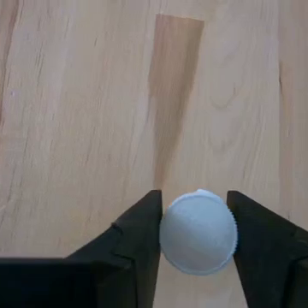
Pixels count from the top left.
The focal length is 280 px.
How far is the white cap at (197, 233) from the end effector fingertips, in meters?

Looks like 0.023 m.

